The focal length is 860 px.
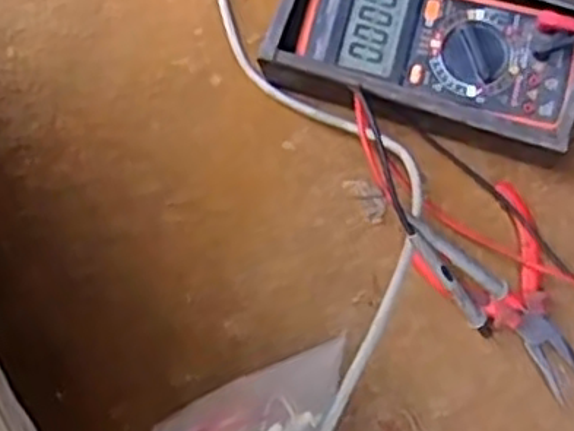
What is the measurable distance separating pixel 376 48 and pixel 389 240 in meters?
0.13

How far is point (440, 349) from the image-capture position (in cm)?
56.8

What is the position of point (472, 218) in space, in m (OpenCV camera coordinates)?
(0.126, 0.002, 0.578)

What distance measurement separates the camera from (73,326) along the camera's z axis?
1.948 feet

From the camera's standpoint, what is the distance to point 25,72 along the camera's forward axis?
25.11 inches

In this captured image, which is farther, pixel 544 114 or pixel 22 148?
pixel 22 148

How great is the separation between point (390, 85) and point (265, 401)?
0.22m

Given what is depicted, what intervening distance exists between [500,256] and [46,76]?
34.5 cm

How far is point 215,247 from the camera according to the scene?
0.60 metres

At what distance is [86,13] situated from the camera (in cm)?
64.4

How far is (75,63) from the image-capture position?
63.6 cm

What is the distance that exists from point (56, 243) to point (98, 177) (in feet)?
0.17

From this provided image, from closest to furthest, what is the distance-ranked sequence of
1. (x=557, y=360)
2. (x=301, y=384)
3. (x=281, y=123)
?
(x=301, y=384), (x=557, y=360), (x=281, y=123)

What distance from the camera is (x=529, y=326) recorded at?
54.9cm

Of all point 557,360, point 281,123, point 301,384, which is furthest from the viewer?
point 281,123

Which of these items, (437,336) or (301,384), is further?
(437,336)

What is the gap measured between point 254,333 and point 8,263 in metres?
0.17

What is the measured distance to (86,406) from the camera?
57.6cm

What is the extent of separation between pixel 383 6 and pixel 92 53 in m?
0.21

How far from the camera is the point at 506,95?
1.831 feet

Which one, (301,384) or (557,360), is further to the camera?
(557,360)

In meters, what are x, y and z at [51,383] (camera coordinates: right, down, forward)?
(-0.150, 0.108, 0.583)

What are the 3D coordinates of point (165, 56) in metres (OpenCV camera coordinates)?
(-0.086, -0.115, 0.627)
